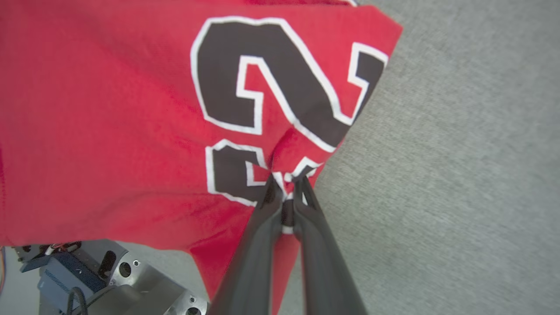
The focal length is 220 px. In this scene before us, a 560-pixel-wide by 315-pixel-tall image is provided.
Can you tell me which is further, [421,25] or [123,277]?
[123,277]

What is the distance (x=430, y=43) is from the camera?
104 millimetres

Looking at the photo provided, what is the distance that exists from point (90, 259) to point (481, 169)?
576mm

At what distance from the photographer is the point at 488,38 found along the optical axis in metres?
0.101

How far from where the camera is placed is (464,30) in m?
0.102

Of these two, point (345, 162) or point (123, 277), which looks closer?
point (345, 162)

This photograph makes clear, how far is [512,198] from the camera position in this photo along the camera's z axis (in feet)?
0.348

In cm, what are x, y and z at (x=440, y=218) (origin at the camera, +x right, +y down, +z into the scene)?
(8.6, 3.3, 11.2)

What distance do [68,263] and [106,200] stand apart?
0.405 metres

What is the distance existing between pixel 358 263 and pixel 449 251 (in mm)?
49

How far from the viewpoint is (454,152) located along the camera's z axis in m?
0.107

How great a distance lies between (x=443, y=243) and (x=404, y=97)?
0.081 meters

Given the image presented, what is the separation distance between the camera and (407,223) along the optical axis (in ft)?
0.375

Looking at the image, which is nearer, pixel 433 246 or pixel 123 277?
pixel 433 246

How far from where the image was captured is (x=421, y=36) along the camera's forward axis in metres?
0.104

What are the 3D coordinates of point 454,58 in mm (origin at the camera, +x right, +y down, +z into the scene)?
(87, -49, 103)

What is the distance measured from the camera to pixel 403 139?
109mm

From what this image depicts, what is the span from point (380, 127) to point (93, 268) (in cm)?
54.6

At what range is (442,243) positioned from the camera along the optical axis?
11.3cm

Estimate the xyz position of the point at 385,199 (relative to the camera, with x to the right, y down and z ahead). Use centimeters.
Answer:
(5.7, 2.3, 11.4)

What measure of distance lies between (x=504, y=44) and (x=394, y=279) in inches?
5.34
